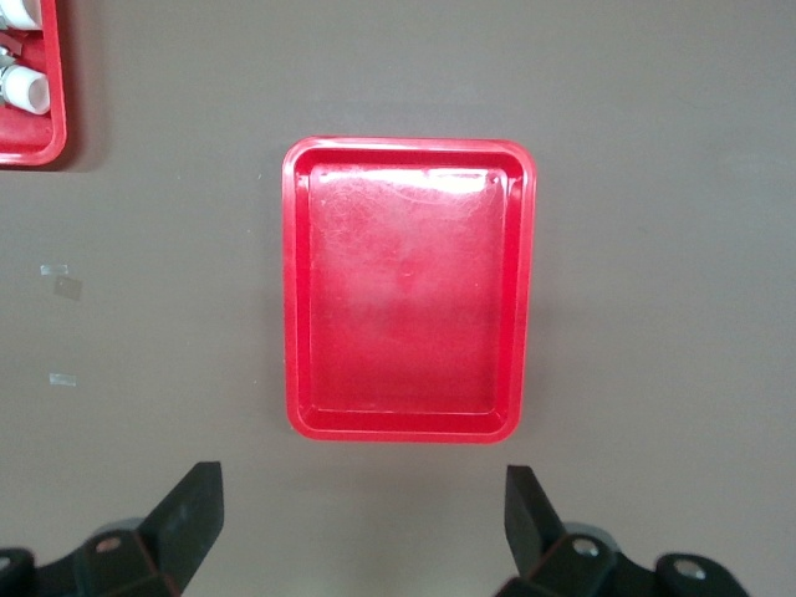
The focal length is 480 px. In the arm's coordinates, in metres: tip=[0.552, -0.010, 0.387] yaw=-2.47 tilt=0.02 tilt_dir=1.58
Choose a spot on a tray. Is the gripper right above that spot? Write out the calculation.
Tray: at (407, 292)
Where the gripper would land: (393, 307)
Error right in the picture ≈ 0.015 m
Error up in the picture ≈ 0.016 m
Picture right, in the arm's axes = (cos(yaw), sin(yaw)) = (cos(-2.47), sin(-2.47)) = (-0.783, -0.622)
Picture up, in the arm's axes = (-sin(yaw), cos(yaw)) = (0.622, -0.783)
Move = error right × picture right + error up × picture up = 0.015 × (-0.783, -0.622) + 0.016 × (0.622, -0.783) = (-0.002, -0.022) m
New position = tip + move = (0.552, -0.010) + (-0.002, -0.022) = (0.550, -0.032) m
Length of the move = √((-0.002)² + (-0.022)²) = 0.022 m
Lined up (within 0.02 m)? 0.022 ≥ 0.02, so no
